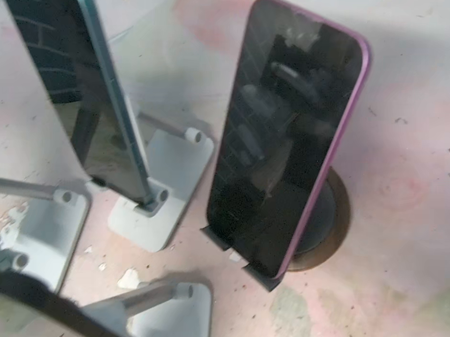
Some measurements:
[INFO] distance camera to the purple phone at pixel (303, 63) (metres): 0.162
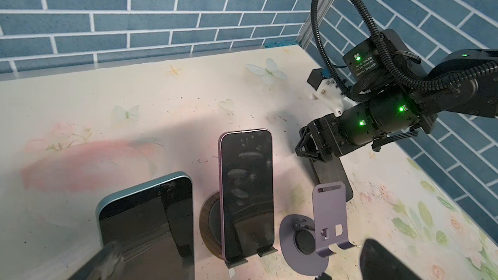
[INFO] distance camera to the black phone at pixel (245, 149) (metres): 0.284
